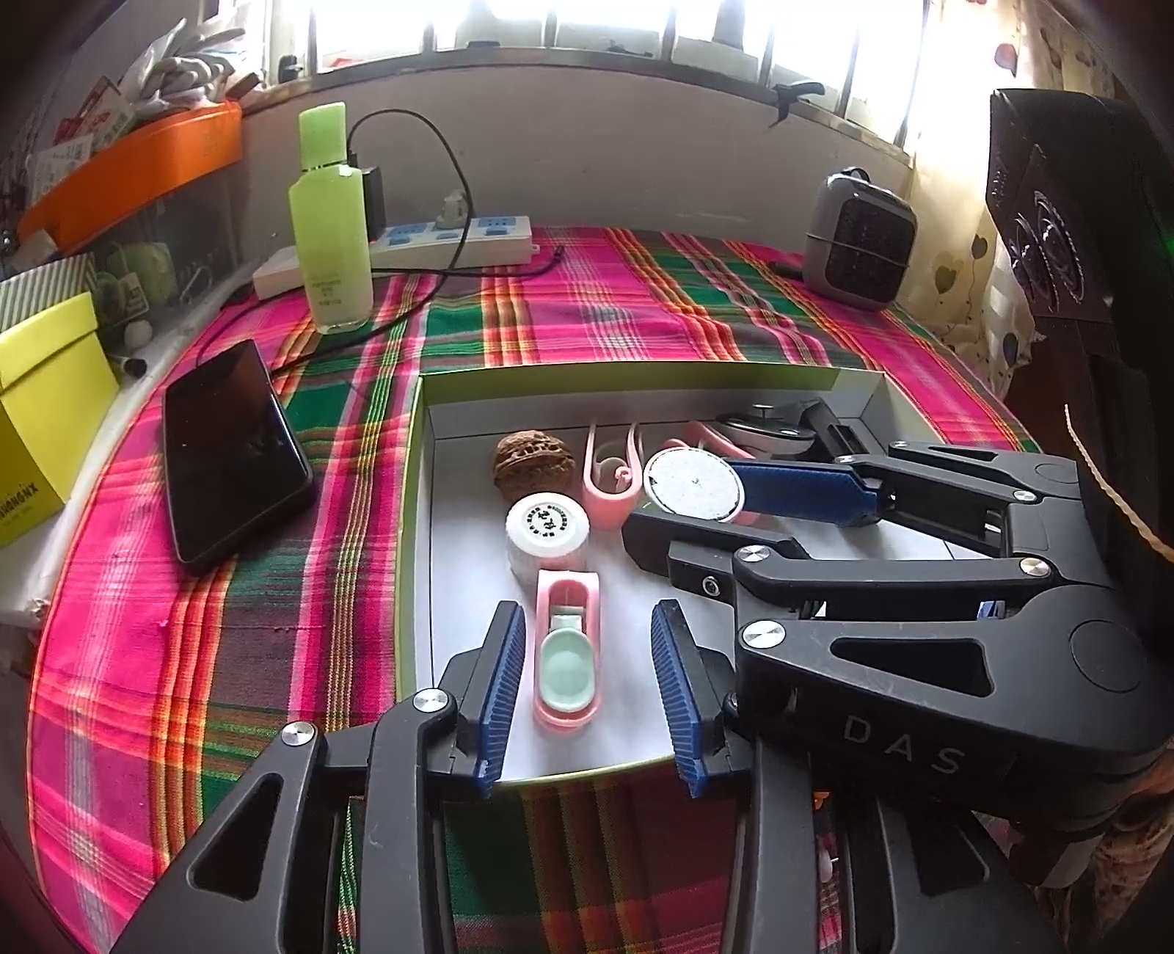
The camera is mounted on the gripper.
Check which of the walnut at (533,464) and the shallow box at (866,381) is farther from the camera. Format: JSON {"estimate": "shallow box"}
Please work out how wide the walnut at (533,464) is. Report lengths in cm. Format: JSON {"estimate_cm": 2.9}
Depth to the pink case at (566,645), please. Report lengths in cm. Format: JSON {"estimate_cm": 11.4}
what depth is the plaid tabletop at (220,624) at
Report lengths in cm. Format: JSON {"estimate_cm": 12.4}
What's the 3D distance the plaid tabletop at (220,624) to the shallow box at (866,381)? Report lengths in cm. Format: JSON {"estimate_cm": 32.8}
